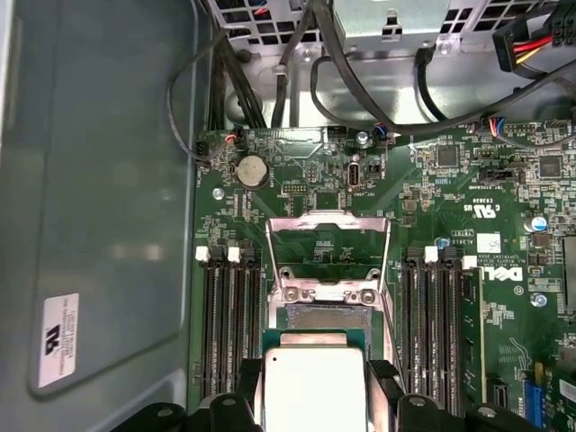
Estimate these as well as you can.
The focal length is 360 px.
Query: The spot at pixel x=123, y=296 vs the spot at pixel x=58, y=278, which is nearer the lens?
Result: The spot at pixel x=58, y=278
Query: Given the spot at pixel x=557, y=37 and the spot at pixel x=401, y=143, return the one closer to the camera.
Result: The spot at pixel x=557, y=37
Query: What's the length of the vector from the spot at pixel x=58, y=278 to the spot at pixel x=256, y=310? Say it as you would aloud.
Result: Five inches
Query: Could you estimate how far the spot at pixel x=349, y=196 is from the camera? Say it as you would aloud.
Result: Nine inches
Query: what is distance of the spot at pixel x=521, y=199 to the camera
Say it as you would aloud.
Result: Eight inches
Query: Estimate the camera's range to the spot at pixel x=256, y=310. Say it as you would aloud.
Result: Nine inches
